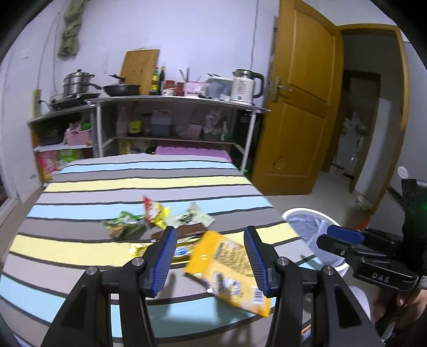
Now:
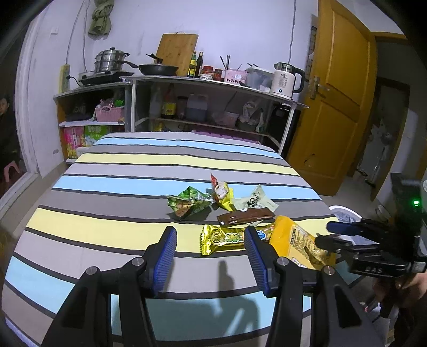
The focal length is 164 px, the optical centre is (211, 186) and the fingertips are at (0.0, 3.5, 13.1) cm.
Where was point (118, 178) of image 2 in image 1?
[75, 205]
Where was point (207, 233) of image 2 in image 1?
[134, 250]
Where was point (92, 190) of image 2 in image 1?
[56, 217]
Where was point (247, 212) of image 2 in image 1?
[178, 229]
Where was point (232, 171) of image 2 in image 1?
[175, 189]
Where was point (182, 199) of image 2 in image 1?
[113, 223]
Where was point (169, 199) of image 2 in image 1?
[104, 223]
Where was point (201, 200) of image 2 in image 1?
[126, 224]
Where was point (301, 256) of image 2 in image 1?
[229, 270]
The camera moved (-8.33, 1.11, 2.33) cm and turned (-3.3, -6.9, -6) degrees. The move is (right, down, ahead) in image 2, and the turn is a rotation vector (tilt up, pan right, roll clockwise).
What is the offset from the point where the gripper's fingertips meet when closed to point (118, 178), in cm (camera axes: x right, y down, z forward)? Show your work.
In image 1: (75, 205)
Lens distortion: too large to triangulate
Depth ~ 27.1 cm
Right of the camera ~ -17.5 cm
Down from the camera ~ -1.5 cm
Offset = (right, down, depth) - fingertips = (-17.5, -1.5, 27.1) - (0.0, 3.5, 13.1) = (-17.5, -5.0, 14.0) cm
Would closing now pinch that exact spot? no
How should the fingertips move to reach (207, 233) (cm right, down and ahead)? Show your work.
In image 1: (134, 250)
Lens distortion: too large to triangulate
Depth ~ 18.9 cm
Right of the camera = (x - centre x) * depth / focal length = (207 - 211) * 18.9 / 164 = -0.5 cm
Down from the camera = (y - centre y) * depth / focal length = (233 - 186) * 18.9 / 164 = 5.4 cm
Offset = (right, down, depth) - fingertips = (-0.5, 5.4, 18.9) - (0.0, 3.5, 13.1) = (-0.5, 1.9, 5.8) cm
Would closing now pinch that exact spot? no
